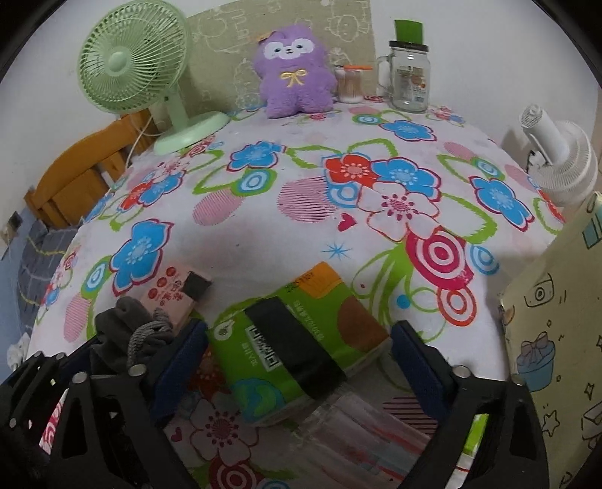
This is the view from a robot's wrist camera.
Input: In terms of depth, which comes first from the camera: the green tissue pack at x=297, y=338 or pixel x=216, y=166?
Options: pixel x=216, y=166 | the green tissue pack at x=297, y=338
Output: the green tissue pack at x=297, y=338
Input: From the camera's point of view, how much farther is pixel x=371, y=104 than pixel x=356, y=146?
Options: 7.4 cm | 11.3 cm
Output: 11.3 cm
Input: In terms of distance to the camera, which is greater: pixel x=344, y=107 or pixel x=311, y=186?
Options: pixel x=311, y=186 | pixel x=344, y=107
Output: pixel x=344, y=107
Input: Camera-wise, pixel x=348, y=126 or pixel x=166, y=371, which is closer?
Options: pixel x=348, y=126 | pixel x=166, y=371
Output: pixel x=166, y=371
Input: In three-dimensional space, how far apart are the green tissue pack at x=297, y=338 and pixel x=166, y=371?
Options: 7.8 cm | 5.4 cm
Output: 5.4 cm
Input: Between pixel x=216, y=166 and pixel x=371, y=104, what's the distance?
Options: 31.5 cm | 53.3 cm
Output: 31.5 cm
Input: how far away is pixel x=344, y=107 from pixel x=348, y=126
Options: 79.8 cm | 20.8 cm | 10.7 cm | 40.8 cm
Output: 10.7 cm
